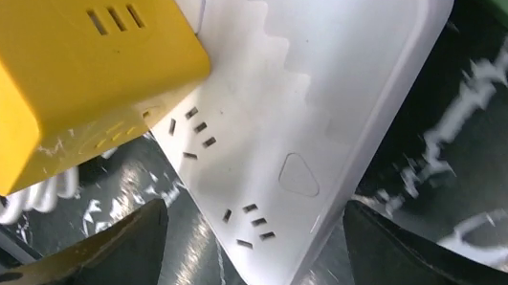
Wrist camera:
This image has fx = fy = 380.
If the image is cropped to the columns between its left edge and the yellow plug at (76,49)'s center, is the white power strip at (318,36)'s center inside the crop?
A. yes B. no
B
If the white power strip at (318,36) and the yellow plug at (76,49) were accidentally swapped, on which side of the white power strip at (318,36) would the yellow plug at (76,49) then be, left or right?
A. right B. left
A
